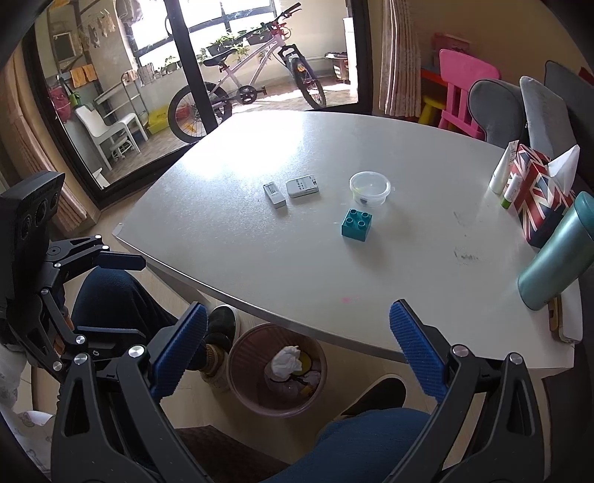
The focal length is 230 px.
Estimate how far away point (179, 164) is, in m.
0.505
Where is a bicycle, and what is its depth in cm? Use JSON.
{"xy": [186, 126], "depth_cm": 142.5}
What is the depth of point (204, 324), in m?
0.103
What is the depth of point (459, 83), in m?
0.682
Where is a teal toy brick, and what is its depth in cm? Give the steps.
Pixel: (355, 225)
Edge pixels: (352, 238), (360, 211)
Apparent size = sqrt((360 - 352)^2 + (238 - 211)^2) = 28 px
Real size: about 3.6 cm
Depth = focal length * real size / apparent size = 230 * 3.6 / 28 = 29.6 cm
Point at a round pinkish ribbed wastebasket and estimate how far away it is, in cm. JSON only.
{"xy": [254, 349], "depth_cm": 51.4}
